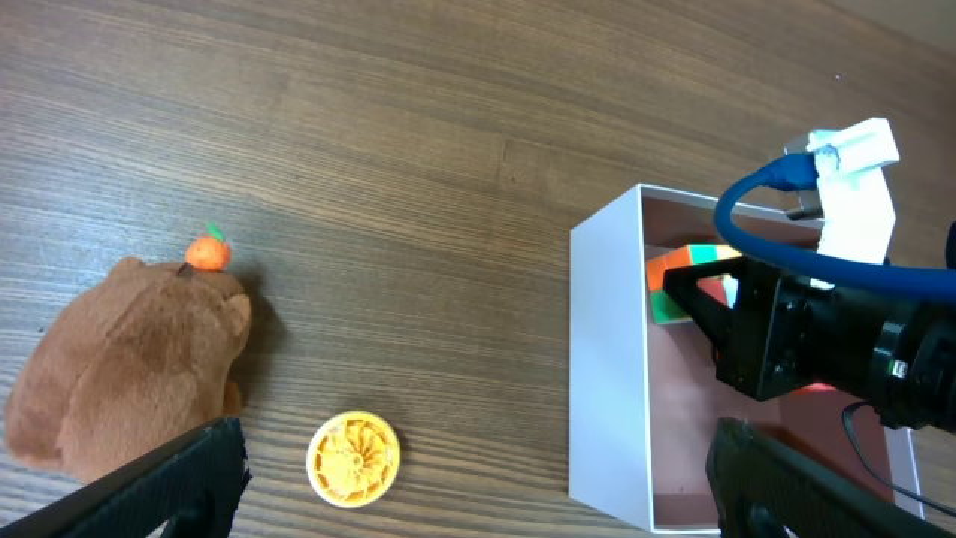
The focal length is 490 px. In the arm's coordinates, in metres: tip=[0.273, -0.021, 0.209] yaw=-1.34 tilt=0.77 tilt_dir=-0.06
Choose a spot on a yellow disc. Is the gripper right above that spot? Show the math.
Yellow disc: pixel (353, 456)
Going straight down, the gripper lands at: (381, 414)
Error right in the picture: about -0.016 m
Error up in the picture: about -0.022 m
Picture right, in the arm's axes = (cos(yaw), sin(yaw)) = (cos(-1.34), sin(-1.34)) = (0.229, -0.973)
Picture up, in the arm's axes = (-sin(yaw), cos(yaw)) = (0.973, 0.229)
Move = error right * picture right + error up * picture up = -0.016 * (0.229, -0.973) + (-0.022) * (0.973, 0.229) = (-0.025, 0.011) m
New position = tip + move = (0.273, -0.021) + (-0.025, 0.011) = (0.248, -0.010) m
Distance to move = sqrt((-0.025)^2 + 0.011^2) = 0.027 m
Lined up (within 0.02 m)? 0.027 >= 0.02, so no
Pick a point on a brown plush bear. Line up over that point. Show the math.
Brown plush bear: pixel (121, 386)
Going straight down, the gripper lands at: (381, 414)
Error right in the picture: about -0.114 m
Error up in the picture: about 0.012 m
Picture right, in the arm's axes = (cos(yaw), sin(yaw)) = (cos(-1.34), sin(-1.34)) = (0.229, -0.973)
Picture up, in the arm's axes = (-sin(yaw), cos(yaw)) = (0.973, 0.229)
Move = error right * picture right + error up * picture up = -0.114 * (0.229, -0.973) + 0.012 * (0.973, 0.229) = (-0.014, 0.114) m
New position = tip + move = (0.273, -0.021) + (-0.014, 0.114) = (0.259, 0.093) m
Distance to move = sqrt((-0.014)^2 + 0.114^2) = 0.115 m
Lined up before moving (within 0.02 m)? 0.115 >= 0.02, so no
